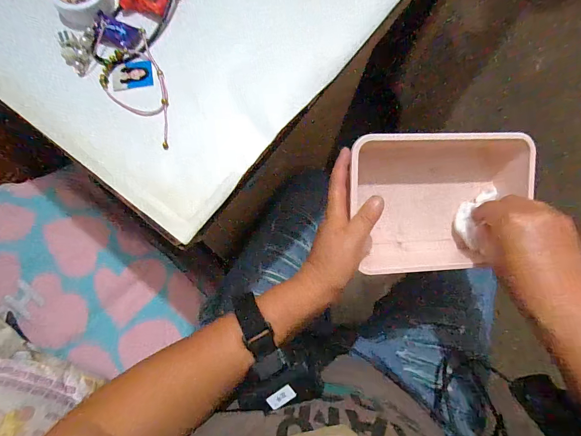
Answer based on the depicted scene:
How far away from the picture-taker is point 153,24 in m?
0.307

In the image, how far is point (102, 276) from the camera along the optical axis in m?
0.523

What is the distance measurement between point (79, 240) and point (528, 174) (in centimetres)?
64.3

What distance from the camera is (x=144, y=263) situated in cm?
53.2

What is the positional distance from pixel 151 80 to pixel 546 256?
38.3 cm

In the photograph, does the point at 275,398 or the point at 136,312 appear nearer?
the point at 275,398

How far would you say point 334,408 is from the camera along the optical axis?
270 millimetres

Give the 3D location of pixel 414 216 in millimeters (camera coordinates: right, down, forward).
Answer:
(148, -2, 388)

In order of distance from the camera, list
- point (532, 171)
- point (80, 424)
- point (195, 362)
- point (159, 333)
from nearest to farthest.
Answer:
point (80, 424), point (195, 362), point (532, 171), point (159, 333)

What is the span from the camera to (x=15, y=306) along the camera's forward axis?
0.499 m

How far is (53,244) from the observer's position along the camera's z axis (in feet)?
1.692

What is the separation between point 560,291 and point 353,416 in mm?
200

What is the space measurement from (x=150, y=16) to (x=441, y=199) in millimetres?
366

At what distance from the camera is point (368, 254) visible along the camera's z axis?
38.1cm

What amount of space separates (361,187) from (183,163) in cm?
20.6

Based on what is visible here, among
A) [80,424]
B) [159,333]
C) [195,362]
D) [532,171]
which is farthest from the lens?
[159,333]

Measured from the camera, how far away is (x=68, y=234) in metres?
0.526

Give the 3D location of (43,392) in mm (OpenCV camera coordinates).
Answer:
(-294, 207, 386)

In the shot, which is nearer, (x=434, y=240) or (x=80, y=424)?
(x=80, y=424)

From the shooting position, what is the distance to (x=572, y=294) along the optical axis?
0.270 meters

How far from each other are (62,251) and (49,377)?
0.202 metres

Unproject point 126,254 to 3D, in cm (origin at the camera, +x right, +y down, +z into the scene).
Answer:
(-26.8, 6.0, 52.7)

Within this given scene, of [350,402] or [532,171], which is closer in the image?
[350,402]
